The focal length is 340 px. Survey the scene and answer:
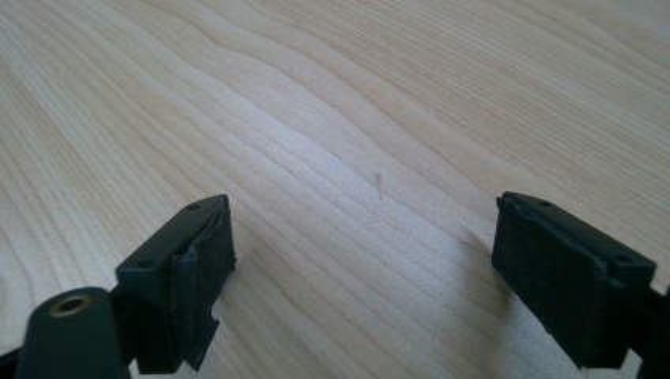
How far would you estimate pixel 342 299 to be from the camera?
0.106 metres

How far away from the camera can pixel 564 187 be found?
12.4 cm

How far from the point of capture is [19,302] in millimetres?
103

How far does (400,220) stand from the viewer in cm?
11.8

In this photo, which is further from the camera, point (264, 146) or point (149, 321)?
point (264, 146)

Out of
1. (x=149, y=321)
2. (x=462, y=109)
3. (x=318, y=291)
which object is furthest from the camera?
(x=462, y=109)

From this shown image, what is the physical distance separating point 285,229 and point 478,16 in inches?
5.37

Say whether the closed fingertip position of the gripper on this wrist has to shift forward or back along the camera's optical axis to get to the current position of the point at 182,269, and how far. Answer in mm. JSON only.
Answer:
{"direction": "back", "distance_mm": 49}

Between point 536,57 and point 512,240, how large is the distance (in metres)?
0.106

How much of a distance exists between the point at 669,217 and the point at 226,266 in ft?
0.485

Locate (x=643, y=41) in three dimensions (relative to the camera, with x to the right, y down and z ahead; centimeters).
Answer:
(14.0, -6.7, 15.4)

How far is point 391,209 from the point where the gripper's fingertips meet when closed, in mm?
13

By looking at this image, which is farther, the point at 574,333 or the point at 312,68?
the point at 312,68

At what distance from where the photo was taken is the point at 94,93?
14.0cm

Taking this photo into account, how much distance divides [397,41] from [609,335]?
133 mm

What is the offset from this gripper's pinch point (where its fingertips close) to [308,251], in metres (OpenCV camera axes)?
(-0.017, 0.014, 0.000)

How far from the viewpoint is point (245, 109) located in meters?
0.138

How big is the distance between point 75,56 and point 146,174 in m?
0.075

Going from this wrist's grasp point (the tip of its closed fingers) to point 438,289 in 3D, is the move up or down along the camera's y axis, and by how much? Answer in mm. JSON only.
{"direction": "down", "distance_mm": 25}

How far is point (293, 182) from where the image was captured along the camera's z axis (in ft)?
0.406

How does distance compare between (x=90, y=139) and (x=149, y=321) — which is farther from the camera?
(x=90, y=139)

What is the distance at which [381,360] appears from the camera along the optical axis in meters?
0.098

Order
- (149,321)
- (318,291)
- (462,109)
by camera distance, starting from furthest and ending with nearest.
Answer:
(462,109) → (318,291) → (149,321)

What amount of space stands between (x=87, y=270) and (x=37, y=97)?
8.3cm

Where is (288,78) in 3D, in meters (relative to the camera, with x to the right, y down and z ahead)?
(-0.019, -0.047, 0.145)

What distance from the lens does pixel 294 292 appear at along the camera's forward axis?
107mm

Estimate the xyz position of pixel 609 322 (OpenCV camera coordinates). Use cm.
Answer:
(5.0, 2.4, 6.2)
